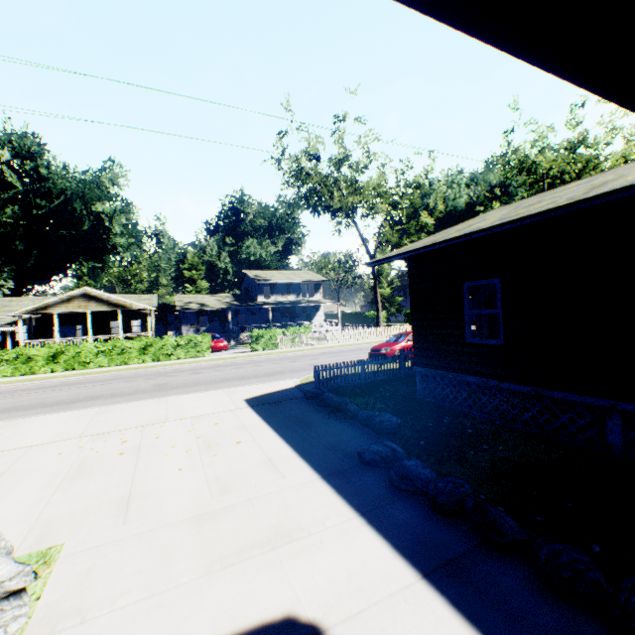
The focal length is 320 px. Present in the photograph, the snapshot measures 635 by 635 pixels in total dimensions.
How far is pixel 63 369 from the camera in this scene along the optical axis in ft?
68.7

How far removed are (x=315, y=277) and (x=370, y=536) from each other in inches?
1815

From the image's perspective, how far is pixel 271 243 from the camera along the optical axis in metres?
60.6

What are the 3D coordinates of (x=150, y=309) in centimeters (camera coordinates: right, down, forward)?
(-1754, -88, 3331)

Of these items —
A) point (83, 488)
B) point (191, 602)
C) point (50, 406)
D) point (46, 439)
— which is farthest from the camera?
point (50, 406)

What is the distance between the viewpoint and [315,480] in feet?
18.5

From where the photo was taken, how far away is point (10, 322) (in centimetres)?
2858

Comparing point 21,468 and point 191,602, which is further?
point 21,468

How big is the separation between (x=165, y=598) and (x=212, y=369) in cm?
1626

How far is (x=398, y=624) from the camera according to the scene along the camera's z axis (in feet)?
9.75

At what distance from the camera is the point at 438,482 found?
4629mm

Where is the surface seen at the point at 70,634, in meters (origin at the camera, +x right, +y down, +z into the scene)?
(-2.38, 3.05, 3.06)

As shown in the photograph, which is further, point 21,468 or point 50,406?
point 50,406

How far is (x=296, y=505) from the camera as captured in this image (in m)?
4.92

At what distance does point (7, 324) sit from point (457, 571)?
37.7 metres

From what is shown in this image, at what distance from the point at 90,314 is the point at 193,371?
22.3 meters

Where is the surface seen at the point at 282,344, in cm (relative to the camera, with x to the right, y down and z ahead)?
(-309, 239, 2783)

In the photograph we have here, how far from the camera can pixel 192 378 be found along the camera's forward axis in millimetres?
16344

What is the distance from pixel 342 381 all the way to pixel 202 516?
8841mm

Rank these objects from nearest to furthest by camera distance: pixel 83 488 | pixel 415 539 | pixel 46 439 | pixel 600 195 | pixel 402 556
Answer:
pixel 402 556
pixel 415 539
pixel 600 195
pixel 83 488
pixel 46 439

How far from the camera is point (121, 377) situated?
18062 millimetres

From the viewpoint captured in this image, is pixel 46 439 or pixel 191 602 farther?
pixel 46 439

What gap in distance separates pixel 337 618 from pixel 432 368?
24.4 feet
